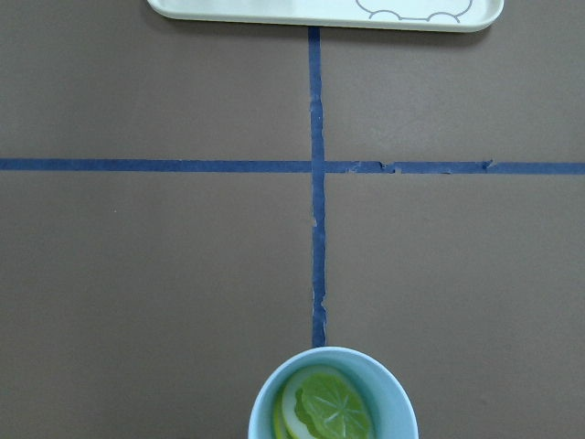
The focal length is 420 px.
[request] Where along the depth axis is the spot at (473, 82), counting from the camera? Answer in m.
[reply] 0.344 m
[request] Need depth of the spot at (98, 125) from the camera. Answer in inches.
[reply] 13.0 in
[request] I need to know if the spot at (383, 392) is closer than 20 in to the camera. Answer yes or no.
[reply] yes
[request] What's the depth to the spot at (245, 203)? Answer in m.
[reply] 0.312 m
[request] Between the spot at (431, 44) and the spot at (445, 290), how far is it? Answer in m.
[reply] 0.206 m
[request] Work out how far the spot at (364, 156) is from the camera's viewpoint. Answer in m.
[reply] 0.324 m
